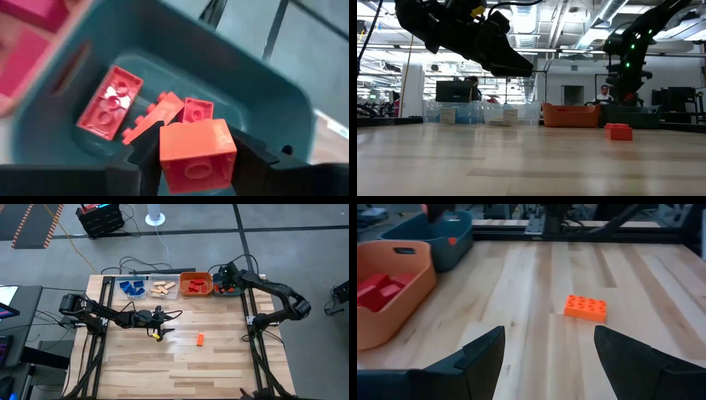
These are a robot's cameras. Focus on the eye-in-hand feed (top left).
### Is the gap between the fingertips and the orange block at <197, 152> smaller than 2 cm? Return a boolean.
False

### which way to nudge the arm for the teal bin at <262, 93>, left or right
right

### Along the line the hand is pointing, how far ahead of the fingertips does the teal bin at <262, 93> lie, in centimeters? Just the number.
10.4

